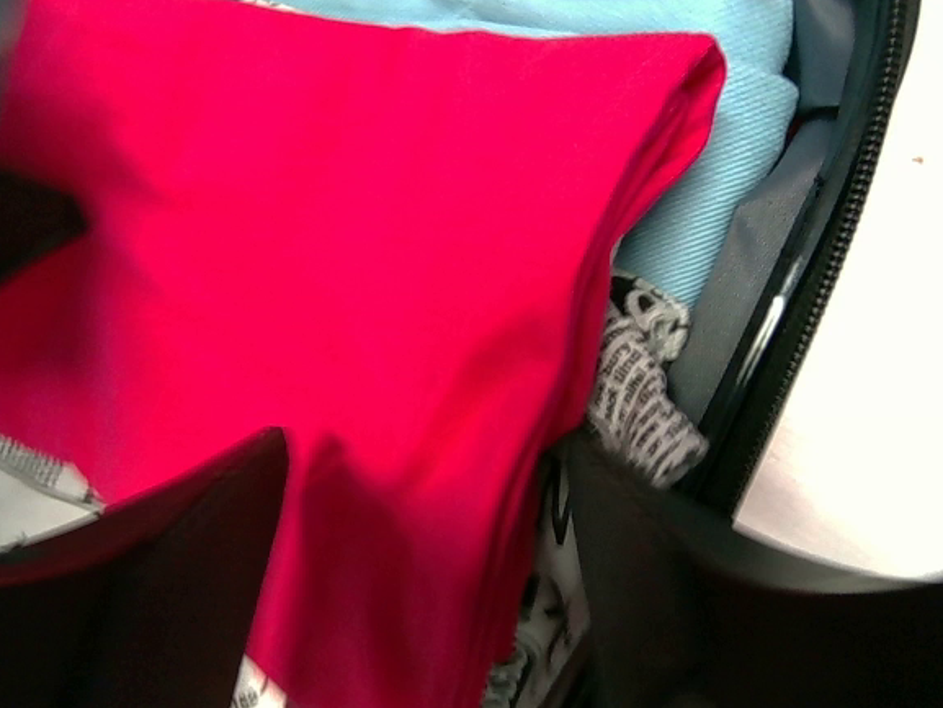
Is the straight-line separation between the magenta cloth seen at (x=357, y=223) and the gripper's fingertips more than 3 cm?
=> Yes.
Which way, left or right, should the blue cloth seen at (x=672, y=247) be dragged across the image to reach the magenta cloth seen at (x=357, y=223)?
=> Left.
